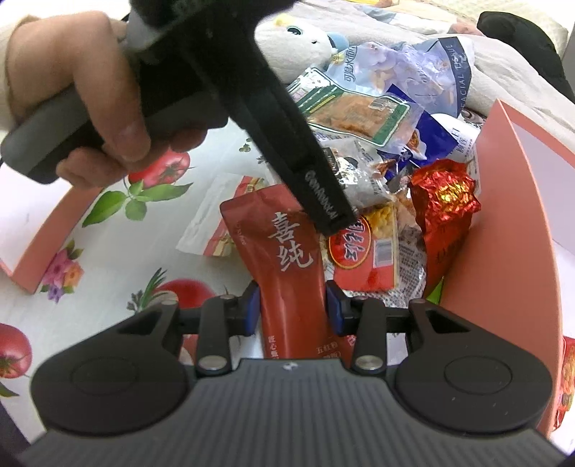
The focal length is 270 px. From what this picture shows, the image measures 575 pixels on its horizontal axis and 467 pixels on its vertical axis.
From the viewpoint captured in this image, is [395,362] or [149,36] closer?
[149,36]

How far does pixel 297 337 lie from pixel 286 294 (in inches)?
0.94

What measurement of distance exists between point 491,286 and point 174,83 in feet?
0.60

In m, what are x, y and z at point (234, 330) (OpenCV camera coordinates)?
(-0.021, 0.040, 0.091)

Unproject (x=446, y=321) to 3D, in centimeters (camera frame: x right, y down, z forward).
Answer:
(5.1, 3.3, 7.3)

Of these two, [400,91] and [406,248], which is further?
[400,91]

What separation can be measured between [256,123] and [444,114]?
0.917ft

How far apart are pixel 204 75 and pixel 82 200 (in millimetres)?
211

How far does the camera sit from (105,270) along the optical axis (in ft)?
0.57

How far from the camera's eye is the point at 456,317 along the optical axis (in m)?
0.07

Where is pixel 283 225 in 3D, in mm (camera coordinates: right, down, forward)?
(-4, 1, 154)

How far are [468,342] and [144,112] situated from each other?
0.14 metres

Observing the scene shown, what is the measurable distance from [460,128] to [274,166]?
0.850 ft

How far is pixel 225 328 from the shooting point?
7.3 cm

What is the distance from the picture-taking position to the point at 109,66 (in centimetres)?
6.6

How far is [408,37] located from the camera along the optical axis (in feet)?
1.43

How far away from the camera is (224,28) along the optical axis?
66 millimetres

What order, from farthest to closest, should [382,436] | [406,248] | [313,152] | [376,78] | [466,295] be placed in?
[376,78] → [406,248] → [466,295] → [313,152] → [382,436]

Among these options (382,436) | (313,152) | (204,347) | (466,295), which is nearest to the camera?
(382,436)

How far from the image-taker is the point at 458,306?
0.14 m

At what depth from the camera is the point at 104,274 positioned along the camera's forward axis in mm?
172

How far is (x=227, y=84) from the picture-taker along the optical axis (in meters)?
0.08
